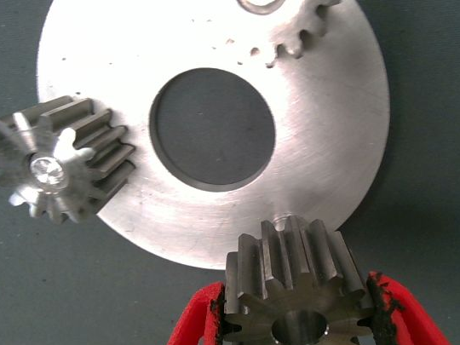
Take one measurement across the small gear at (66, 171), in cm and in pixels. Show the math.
Actual span ≈ 4.1 cm
Edge pixels: (41, 103), (84, 217)
Span in pixels = √((84 − 41)² + (217 − 103)²) = 122 px
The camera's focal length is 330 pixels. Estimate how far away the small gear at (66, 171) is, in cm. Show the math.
Depth = focal length × actual span ÷ span in pixels = 330 × 4.1 ÷ 122 = 11.1 cm
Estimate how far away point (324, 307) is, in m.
0.085
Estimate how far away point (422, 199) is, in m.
0.149
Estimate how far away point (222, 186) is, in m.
0.146
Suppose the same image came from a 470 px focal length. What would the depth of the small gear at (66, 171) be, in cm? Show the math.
Depth = focal length × actual span ÷ span in pixels = 470 × 4.1 ÷ 122 = 15.8 cm
